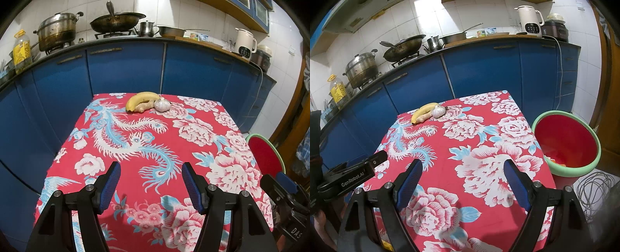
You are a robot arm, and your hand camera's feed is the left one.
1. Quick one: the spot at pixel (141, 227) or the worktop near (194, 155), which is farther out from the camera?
worktop near (194, 155)
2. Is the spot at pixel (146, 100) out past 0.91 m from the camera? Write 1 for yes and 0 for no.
0
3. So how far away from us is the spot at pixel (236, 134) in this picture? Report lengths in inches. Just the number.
13.4
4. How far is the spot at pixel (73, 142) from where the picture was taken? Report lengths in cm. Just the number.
27.4
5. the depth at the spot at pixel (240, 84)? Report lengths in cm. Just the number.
67.1
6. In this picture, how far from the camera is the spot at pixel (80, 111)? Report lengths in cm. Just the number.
61.0
